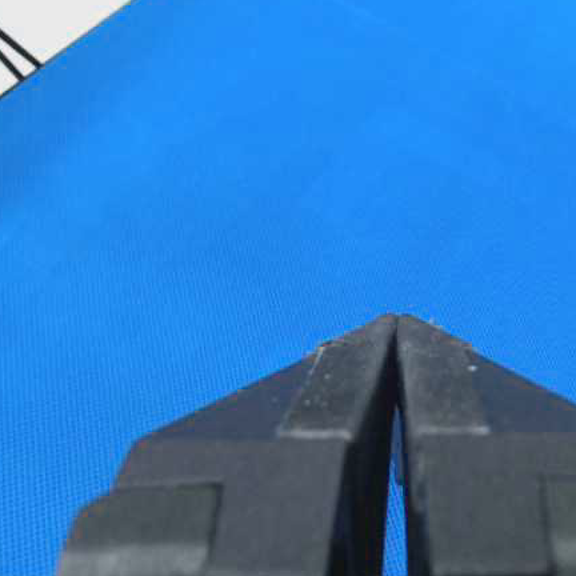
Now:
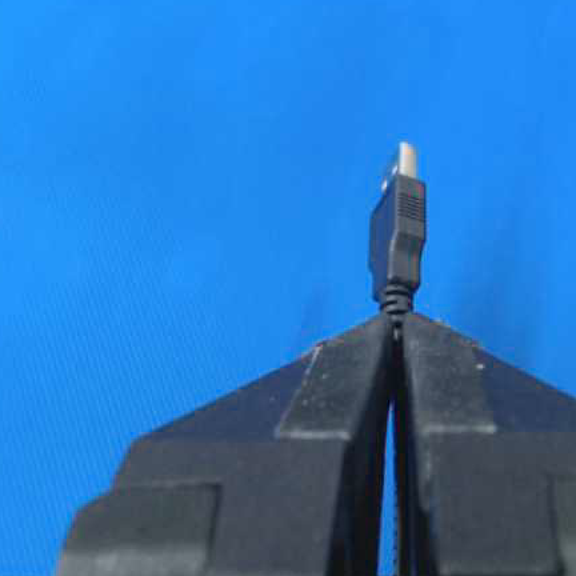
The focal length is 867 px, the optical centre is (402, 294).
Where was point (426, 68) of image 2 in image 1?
[507, 241]
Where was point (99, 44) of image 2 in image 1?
[235, 167]
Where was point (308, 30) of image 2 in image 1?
[412, 189]
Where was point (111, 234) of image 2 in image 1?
[224, 333]
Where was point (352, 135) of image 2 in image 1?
[439, 287]
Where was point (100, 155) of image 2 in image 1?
[224, 263]
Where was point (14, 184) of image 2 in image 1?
[147, 274]
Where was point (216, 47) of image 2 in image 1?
[333, 189]
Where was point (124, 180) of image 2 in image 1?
[241, 289]
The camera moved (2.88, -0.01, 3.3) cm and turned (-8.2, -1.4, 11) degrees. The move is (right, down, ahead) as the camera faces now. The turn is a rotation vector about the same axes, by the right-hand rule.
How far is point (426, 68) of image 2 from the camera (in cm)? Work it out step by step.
In image 1: (507, 241)
Lens distortion: small
Corrected for the turn = (507, 241) rotated by (8.2, 1.4, -11) degrees = (506, 93)
Shift in x = 506 - 426 = 80 px
Pixels from centre = 506 - 402 = 104 px
Depth = (focal length * move right - pixels from centre * move ahead) / shift = (867 * 2.88 - 104 * 3.3) / 80 = (2496.96 - 343.2) / 80 = 2153.76 / 80 = 26.9 cm
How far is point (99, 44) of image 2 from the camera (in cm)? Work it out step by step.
In image 1: (235, 167)
Lens distortion: small
Corrected for the turn = (235, 167) rotated by (8.2, 1.4, -11) degrees = (219, 72)
Shift in x = 219 - 99 = 120 px
Pixels from centre = 219 - 402 = -183 px
Depth = (focal length * move right - pixels from centre * move ahead) / shift = (867 * 2.88 - (-183) * 3.3) / 120 = (2496.96 - (-603.9)) / 120 = 3100.86 / 120 = 25.8 cm
